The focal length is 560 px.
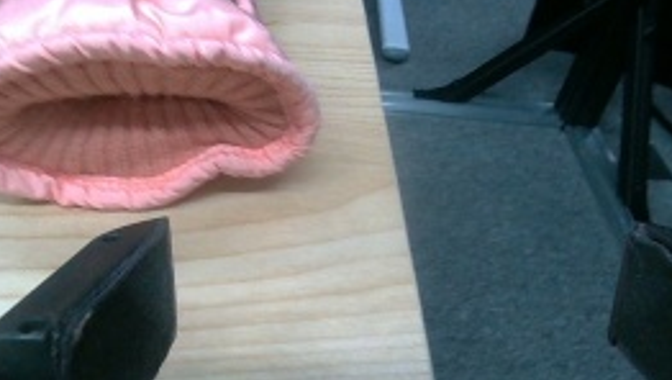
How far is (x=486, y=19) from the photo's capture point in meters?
1.668

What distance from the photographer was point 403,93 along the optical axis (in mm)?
1323

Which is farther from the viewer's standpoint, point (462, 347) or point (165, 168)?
point (462, 347)

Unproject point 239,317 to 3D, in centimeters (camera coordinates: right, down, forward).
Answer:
(-2.5, 3.3, 14.2)

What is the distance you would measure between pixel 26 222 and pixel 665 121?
1449 millimetres

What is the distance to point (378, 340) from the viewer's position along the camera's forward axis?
5.58 inches

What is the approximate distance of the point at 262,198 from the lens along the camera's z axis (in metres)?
0.174

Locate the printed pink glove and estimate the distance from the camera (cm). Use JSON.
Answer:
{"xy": [121, 83], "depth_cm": 14.1}

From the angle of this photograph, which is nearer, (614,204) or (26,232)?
(26,232)

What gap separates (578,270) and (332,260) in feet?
3.135

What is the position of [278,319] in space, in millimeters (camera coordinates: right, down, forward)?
(-15, 34, 142)

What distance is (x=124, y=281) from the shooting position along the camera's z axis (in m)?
0.077

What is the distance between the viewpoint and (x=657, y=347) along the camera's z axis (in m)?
0.080

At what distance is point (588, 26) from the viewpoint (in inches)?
46.90

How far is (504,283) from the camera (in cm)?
95.8

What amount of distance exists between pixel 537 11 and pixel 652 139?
0.407 m

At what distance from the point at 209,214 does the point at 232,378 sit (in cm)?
5.4

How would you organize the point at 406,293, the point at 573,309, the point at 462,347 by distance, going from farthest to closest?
the point at 573,309
the point at 462,347
the point at 406,293
